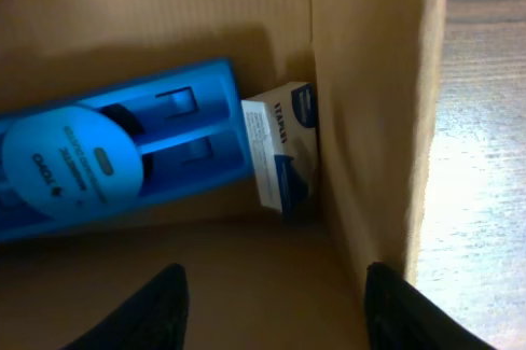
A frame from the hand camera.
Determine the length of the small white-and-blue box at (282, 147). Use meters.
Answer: Roughly 0.055m.
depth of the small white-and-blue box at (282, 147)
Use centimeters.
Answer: Roughly 14.9cm from the viewpoint.
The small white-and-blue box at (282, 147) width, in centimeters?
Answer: 3.1cm
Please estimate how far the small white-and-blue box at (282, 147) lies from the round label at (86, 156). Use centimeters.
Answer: Somewhere around 8.0cm.
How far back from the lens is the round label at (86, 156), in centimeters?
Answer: It's about 14.2cm away.
